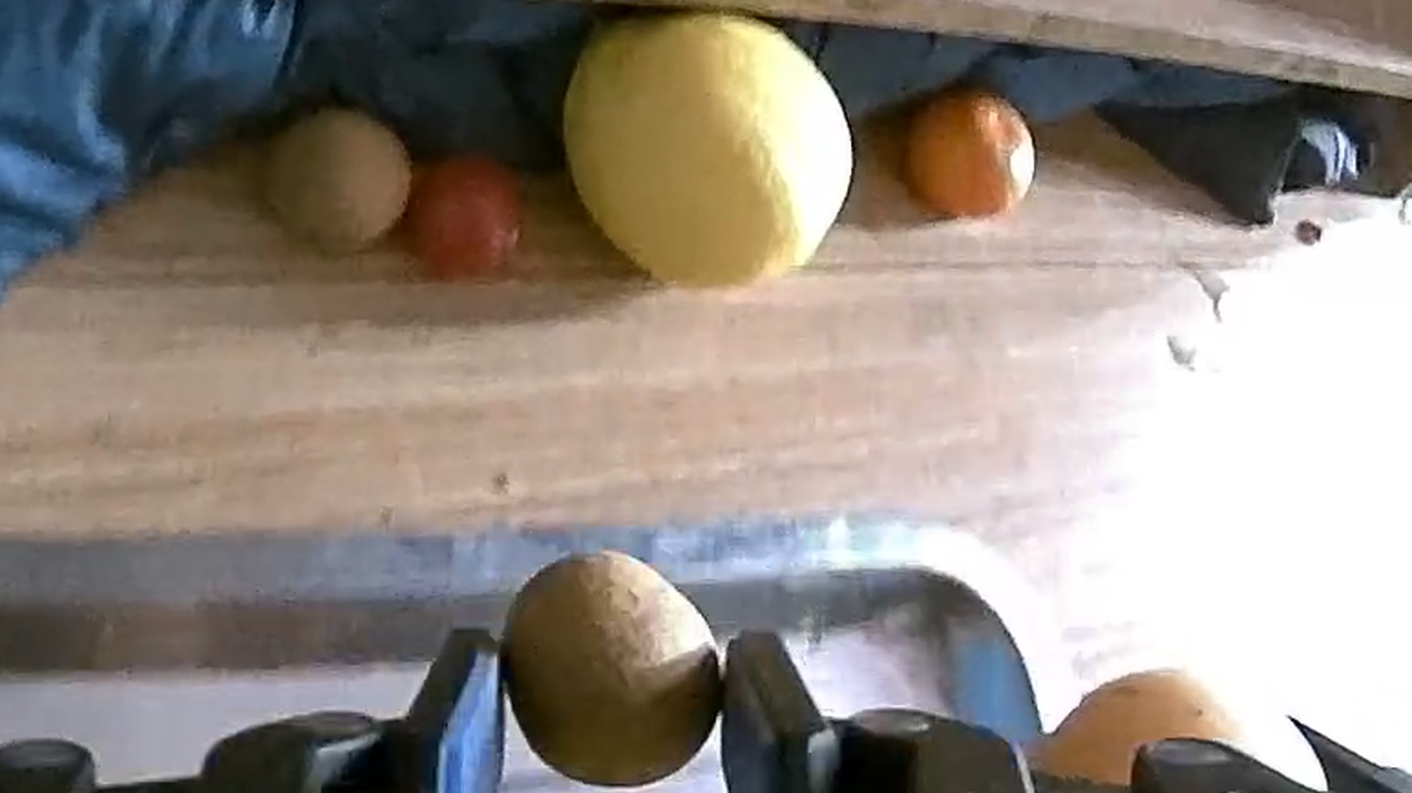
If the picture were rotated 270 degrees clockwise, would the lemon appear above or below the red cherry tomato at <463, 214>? above
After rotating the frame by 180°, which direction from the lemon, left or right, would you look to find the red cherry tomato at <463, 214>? right
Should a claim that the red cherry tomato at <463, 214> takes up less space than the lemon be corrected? no
